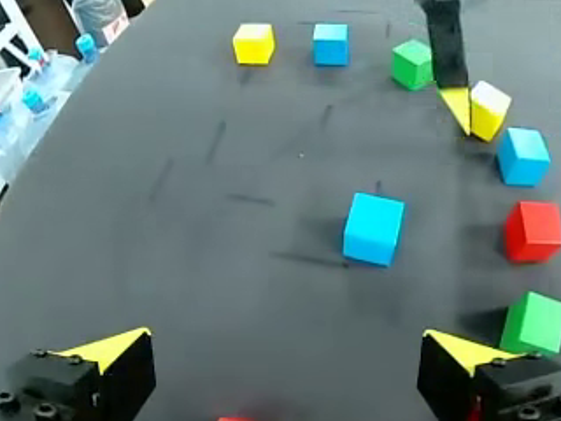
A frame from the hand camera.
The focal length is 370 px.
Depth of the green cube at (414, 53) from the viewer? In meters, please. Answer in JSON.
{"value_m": 0.284}
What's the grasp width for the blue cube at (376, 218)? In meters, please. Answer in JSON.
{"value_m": 0.030}
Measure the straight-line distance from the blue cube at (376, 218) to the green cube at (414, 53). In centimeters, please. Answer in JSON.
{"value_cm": 16.6}
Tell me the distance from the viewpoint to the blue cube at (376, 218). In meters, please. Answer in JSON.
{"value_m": 0.207}
